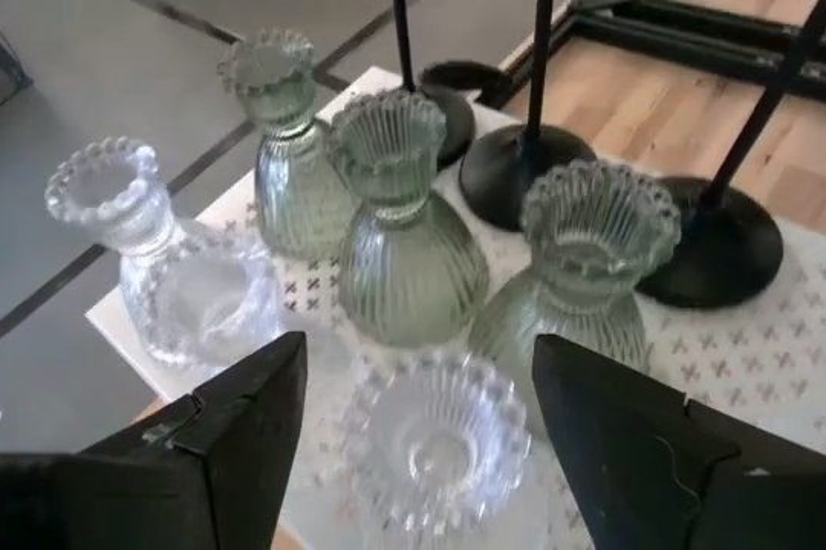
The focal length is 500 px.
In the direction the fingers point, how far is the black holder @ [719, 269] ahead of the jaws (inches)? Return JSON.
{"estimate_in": 3.3}

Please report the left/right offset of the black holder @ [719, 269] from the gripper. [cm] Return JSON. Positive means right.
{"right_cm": 12.1}

